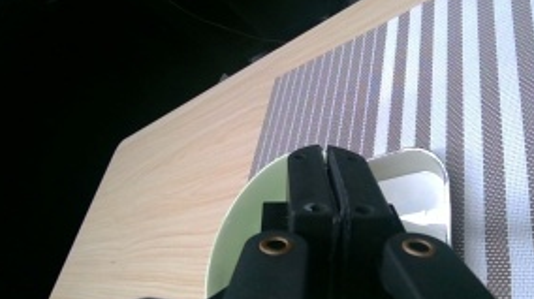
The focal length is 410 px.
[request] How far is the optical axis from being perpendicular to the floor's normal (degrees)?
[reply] approx. 30 deg
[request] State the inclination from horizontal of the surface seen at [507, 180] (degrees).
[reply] approx. 0 deg
